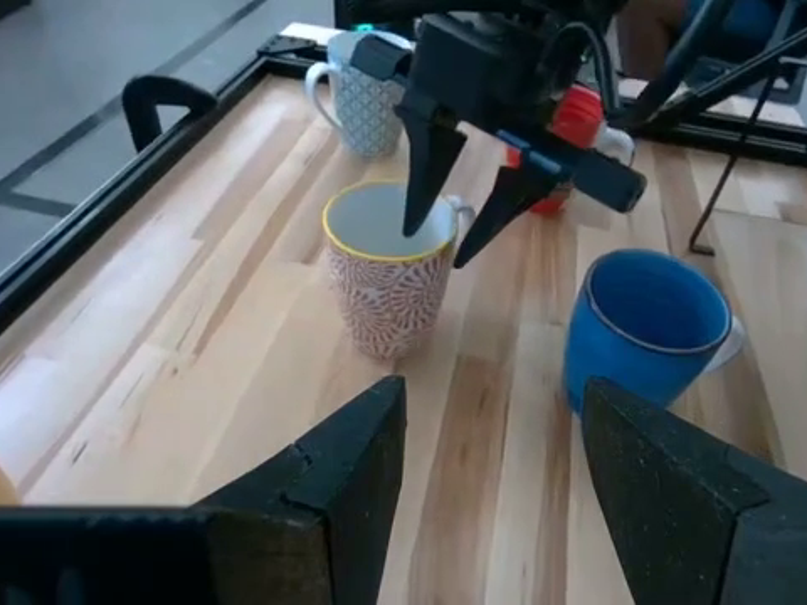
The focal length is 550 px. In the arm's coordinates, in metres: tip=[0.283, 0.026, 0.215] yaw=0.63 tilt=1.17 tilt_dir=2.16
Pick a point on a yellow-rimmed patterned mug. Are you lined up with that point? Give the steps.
Yellow-rimmed patterned mug: pixel (394, 266)
Spot straight below the gripper: below the image
Offset right in the image ≈ -0.036 m
Offset up in the image ≈ 0.186 m
Image right, in the arm's axes = (cos(yaw), sin(yaw)) = (cos(0.63), sin(0.63)) = (0.808, 0.589)
Image up, in the arm's axes = (-sin(yaw), cos(yaw)) = (-0.589, 0.808)
Move = offset right × image right + offset up × image up = -0.036 × (0.808, 0.589) + 0.186 × (-0.589, 0.808) = (-0.139, 0.129) m
Target = tip + move = (0.283, 0.026) + (-0.139, 0.129) = (0.144, 0.155) m
Length of the move = √((-0.139)² + 0.129²) = 0.190 m
Lined up (within 0.02 m)? 0.190 ≥ 0.02, so no
